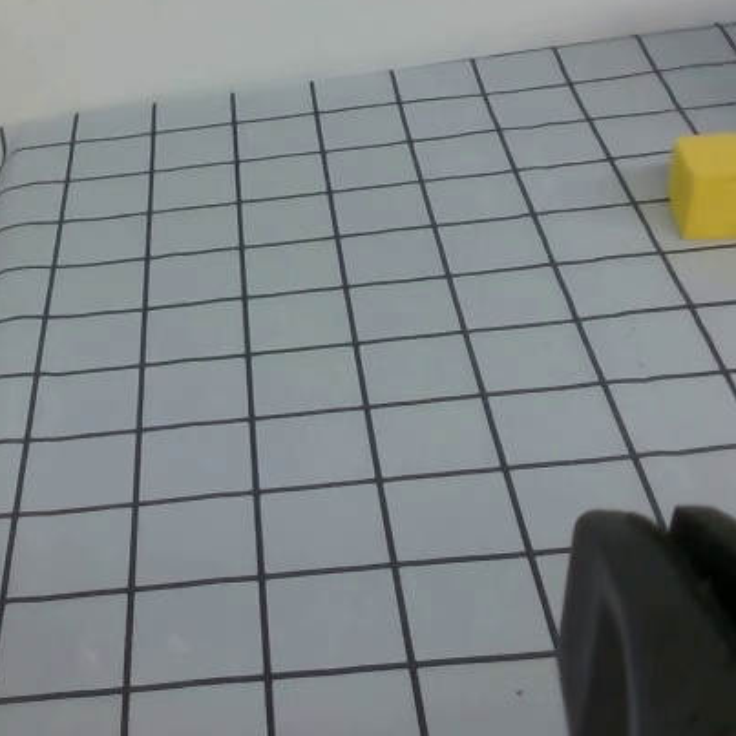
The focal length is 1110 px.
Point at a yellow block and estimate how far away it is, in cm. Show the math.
Position in the image: (720, 170)
Edges: (721, 134), (721, 238)
Span in pixels = 238 - 134 = 104 px
True span: about 5.3 cm
Depth = focal length * true span / span in pixels = 1110 * 5.3 / 104 = 56.6 cm
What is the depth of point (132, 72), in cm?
74.7
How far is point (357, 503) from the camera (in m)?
0.462
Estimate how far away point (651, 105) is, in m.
0.682
